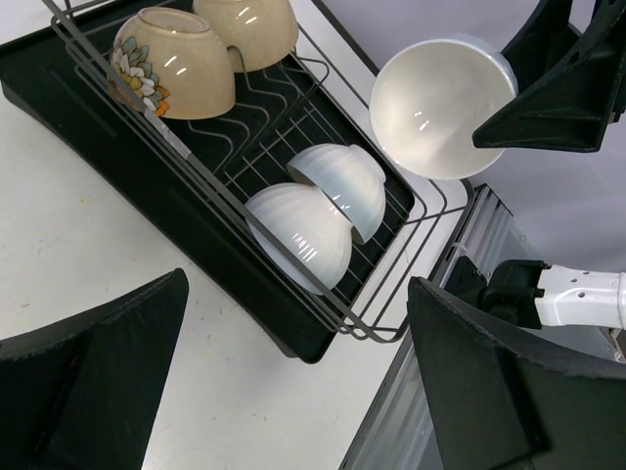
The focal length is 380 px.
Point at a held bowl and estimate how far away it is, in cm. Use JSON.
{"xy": [440, 109], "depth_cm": 31.1}
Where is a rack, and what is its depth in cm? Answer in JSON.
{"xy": [148, 196], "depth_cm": 37.5}
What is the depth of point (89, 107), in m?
0.367
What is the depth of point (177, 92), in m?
0.314
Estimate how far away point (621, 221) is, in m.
0.674
